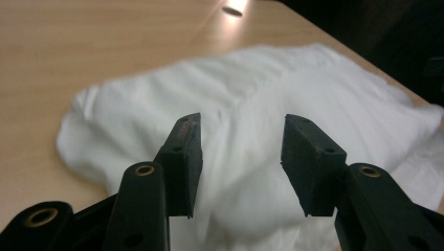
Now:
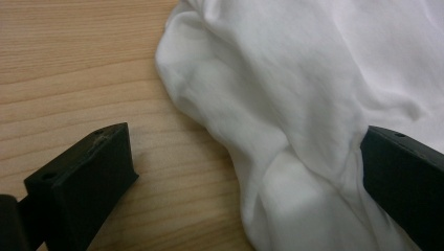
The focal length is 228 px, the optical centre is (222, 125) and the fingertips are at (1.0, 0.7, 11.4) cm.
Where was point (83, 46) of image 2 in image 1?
out of view
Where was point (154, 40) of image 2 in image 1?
[52, 134]
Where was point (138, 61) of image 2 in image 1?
[41, 149]
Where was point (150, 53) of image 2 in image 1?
[49, 143]
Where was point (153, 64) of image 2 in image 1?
[54, 148]
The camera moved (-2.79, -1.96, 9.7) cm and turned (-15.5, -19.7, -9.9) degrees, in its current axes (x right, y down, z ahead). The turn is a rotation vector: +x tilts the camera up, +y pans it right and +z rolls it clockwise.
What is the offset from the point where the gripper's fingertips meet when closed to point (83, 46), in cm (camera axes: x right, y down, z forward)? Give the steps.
In image 1: out of view, so can't triangulate
Depth ≈ 12.1 cm
Right of the camera = (x − centre x) × depth / focal length = (83 − 222) × 12.1 / 228 = -7.4 cm
Down from the camera = (y − centre y) × depth / focal length = (46 − 125) × 12.1 / 228 = -4.2 cm
From the fingertips = (right, down, depth) − fingertips = (-7.4, -4.2, 12.1) − (1.0, 0.7, 11.4) = (-8.4, -4.9, 0.7) cm
Between the fingers? no
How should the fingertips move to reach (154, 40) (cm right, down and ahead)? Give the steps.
In image 1: (52, 134)
Lens distortion: small, but there's too little parallax to triangulate reliably
Depth ≈ 12.6 cm
Right of the camera = (x − centre x) × depth / focal length = (154 − 222) × 12.6 / 228 = -3.8 cm
Down from the camera = (y − centre y) × depth / focal length = (40 − 125) × 12.6 / 228 = -4.7 cm
From the fingertips = (right, down, depth) − fingertips = (-3.8, -4.7, 12.6) − (1.0, 0.7, 11.4) = (-4.8, -5.4, 1.2) cm
Between the fingers? no
